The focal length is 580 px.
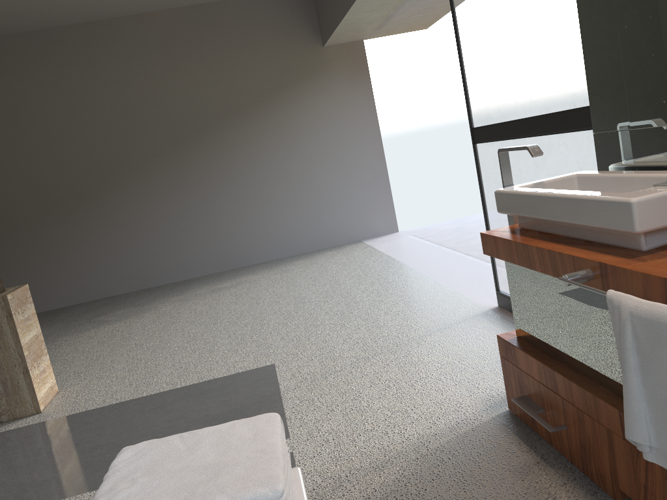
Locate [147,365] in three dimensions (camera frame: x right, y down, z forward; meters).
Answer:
(-1.20, 0.79, 3.74)

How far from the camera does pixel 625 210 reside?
1.39m

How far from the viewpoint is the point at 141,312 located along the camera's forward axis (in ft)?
17.9

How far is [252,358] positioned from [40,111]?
4454 mm

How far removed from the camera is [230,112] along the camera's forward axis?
6624mm

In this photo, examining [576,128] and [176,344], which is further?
[176,344]

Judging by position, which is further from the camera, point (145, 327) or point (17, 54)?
point (17, 54)

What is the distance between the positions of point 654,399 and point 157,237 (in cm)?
610

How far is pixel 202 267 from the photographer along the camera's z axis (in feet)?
22.3

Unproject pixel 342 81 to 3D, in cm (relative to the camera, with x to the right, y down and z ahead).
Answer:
(10, -192, 679)

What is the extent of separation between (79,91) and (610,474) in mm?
6351

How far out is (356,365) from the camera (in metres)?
3.01

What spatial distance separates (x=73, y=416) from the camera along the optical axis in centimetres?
311

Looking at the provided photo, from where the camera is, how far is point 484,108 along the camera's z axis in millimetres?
5408

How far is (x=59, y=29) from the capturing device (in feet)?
20.4

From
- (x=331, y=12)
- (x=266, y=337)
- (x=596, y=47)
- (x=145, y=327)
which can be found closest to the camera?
(x=596, y=47)

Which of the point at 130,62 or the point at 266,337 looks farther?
the point at 130,62

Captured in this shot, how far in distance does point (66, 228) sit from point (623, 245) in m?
6.23

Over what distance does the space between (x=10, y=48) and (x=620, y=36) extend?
631 centimetres

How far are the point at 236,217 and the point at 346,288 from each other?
2487mm

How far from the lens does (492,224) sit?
9.61m

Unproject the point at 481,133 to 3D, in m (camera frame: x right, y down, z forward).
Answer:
(0.82, -0.62, 3.21)

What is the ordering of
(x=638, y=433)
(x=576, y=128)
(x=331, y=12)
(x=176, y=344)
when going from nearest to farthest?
(x=638, y=433)
(x=576, y=128)
(x=176, y=344)
(x=331, y=12)
